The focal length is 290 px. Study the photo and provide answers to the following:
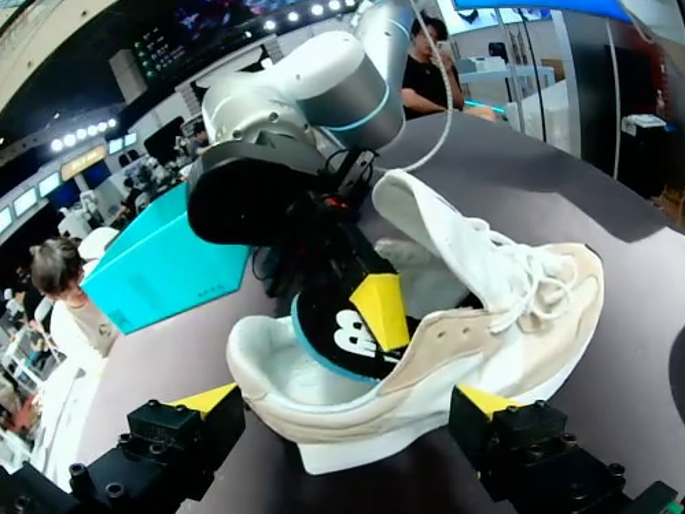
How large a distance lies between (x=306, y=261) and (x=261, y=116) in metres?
0.133

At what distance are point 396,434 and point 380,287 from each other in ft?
0.324

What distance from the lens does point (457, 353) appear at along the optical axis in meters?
0.123

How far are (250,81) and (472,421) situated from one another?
0.327m

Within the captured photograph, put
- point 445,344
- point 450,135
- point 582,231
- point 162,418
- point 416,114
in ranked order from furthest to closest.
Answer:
point 416,114, point 450,135, point 582,231, point 445,344, point 162,418

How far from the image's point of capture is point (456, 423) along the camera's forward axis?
0.299 feet

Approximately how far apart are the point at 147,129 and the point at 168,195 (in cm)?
647.2

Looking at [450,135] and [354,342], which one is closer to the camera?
[354,342]

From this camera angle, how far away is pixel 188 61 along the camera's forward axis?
451.0cm

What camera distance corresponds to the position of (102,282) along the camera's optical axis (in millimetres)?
369

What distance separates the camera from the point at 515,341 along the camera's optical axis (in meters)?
0.139

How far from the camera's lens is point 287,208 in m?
0.187

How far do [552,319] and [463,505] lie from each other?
13.1 centimetres

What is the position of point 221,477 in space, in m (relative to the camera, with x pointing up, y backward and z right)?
(-0.191, -0.184, -0.109)

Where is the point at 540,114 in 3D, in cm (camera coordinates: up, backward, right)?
(95.4, -139.6, 126.2)

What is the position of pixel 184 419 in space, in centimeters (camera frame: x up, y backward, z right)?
(-4.3, -6.2, -4.4)

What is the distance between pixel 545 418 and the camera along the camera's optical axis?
5.6 centimetres

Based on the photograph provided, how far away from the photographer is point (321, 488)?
0.162 metres

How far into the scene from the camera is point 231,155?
6.01 inches

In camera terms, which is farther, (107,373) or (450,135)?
(450,135)

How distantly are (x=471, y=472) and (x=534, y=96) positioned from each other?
227.2 centimetres

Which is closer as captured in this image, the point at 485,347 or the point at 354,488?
the point at 485,347

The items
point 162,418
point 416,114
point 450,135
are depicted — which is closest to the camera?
point 162,418
